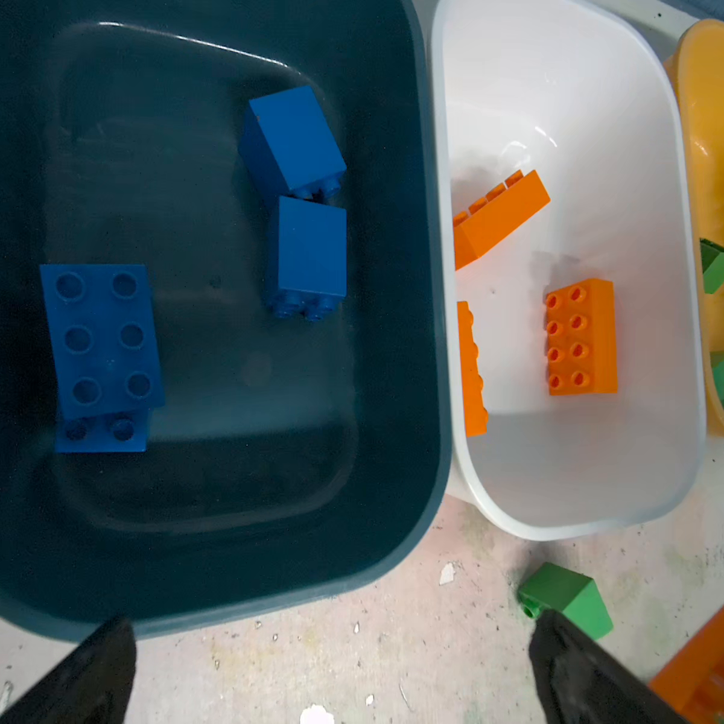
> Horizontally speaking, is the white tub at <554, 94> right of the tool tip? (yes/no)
yes
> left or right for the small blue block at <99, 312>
left
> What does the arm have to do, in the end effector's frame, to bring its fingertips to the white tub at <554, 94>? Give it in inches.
right by 5.3 inches, up by 5.0 inches, forward by 8.9 inches
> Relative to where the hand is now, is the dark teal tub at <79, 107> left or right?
left
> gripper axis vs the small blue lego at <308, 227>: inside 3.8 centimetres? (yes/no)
no
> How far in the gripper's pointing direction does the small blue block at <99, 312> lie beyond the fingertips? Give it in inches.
3.0 inches
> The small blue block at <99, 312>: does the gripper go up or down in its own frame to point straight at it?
up
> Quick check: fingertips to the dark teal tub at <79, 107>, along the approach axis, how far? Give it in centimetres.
15.1 centimetres
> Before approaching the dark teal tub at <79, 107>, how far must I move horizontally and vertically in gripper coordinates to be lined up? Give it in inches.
left by 4.2 inches, up by 4.4 inches
